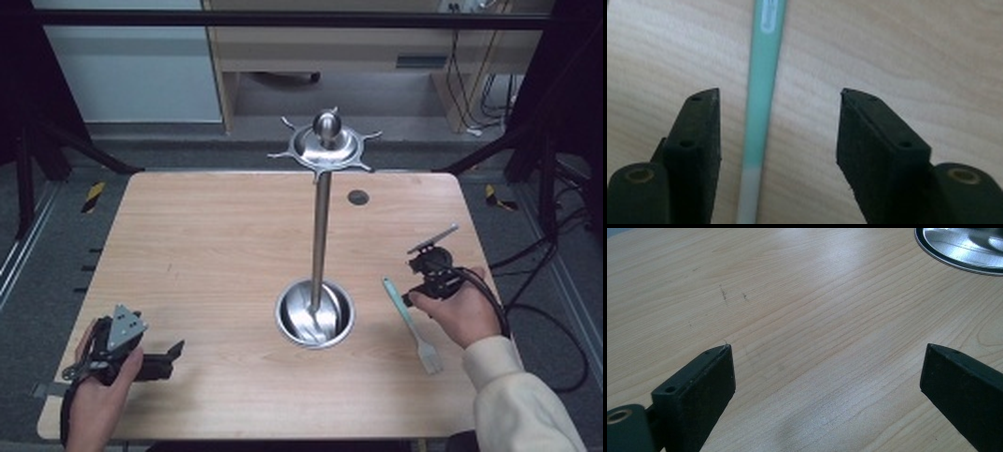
Query: Next, the distance between pixel column 946, row 218 and the handle at column 766, row 63. Answer in a sentence.
Result: I get 11.9 cm.
Query: Next, the distance between pixel column 818, row 222 and pixel column 796, row 183. Answer in a sentence.
Result: I get 2.2 cm.
Query: Next, the distance between pixel column 681, row 74 and pixel column 724, row 10. Answer in a sentence.
Result: I get 3.9 cm.
Query: Next, the distance between pixel column 992, row 27 and pixel column 714, row 21. Answer in a sentence.
Result: I get 14.2 cm.
Query: Relative to the camera, is pixel column 946, row 218 nearer than pixel column 681, row 74? (Y/N)
Result: Y
